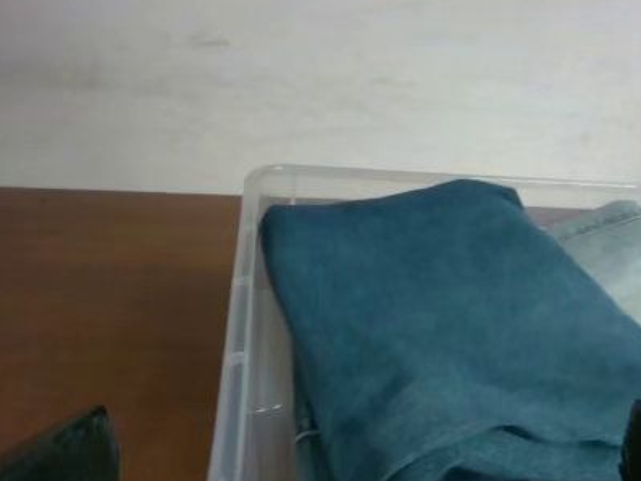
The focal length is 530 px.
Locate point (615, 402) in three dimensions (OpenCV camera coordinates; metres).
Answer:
(0.119, 0.066, 0.200)

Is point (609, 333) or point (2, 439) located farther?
point (2, 439)

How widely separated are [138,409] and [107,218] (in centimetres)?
26.9

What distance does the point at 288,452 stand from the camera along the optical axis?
0.731 feet

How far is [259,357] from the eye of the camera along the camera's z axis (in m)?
0.224

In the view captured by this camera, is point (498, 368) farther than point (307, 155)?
No

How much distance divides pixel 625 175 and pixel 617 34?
0.186 metres

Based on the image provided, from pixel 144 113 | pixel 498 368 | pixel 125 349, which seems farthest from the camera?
pixel 144 113

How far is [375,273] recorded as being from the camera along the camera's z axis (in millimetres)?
276

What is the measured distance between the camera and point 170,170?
2.012 ft

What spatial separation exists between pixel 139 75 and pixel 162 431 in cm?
37.9

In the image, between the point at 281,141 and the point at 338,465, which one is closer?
the point at 338,465

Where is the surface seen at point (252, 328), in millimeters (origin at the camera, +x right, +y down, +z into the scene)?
(-28, 37, 222)

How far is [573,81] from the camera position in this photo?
59.1 centimetres

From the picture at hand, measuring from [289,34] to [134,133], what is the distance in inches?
7.80

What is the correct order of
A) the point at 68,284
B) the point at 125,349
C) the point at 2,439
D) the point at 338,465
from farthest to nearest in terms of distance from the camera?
the point at 68,284, the point at 125,349, the point at 2,439, the point at 338,465

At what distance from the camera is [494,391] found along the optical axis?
0.624ft

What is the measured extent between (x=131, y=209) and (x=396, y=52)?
33.1 centimetres

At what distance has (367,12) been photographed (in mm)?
544

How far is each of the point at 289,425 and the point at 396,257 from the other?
0.106 metres

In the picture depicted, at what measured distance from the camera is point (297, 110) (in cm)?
59.0

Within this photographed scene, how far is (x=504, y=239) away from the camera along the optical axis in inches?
11.96

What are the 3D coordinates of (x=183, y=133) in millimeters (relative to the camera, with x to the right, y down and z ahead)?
(-149, -118, 594)
